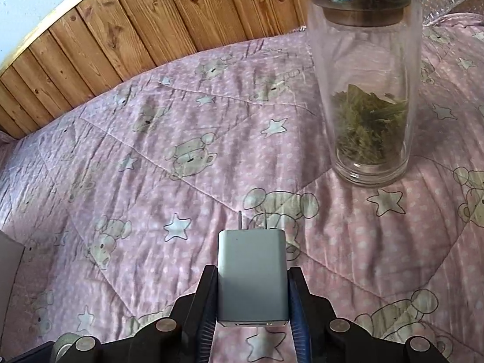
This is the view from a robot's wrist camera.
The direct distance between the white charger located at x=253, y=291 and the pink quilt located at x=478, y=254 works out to 0.16 m.
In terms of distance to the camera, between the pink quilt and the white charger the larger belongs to the pink quilt.
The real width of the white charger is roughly 0.03 m.
